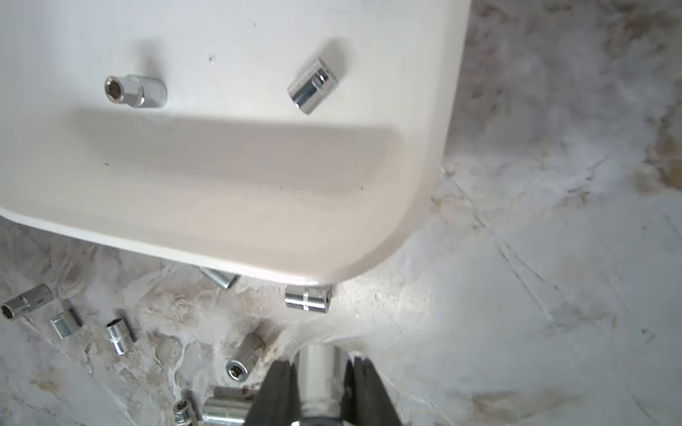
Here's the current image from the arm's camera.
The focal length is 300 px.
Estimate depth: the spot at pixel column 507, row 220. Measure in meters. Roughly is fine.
Approximately 0.16 m.
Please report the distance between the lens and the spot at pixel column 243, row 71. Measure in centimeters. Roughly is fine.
Approximately 16 cm.
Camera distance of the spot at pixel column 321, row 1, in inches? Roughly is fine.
Approximately 6 in.
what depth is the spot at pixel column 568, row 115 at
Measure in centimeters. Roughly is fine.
Approximately 14 cm.
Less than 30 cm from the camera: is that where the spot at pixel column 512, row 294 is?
Yes.
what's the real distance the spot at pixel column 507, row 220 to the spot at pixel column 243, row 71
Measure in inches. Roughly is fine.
Approximately 6 in.
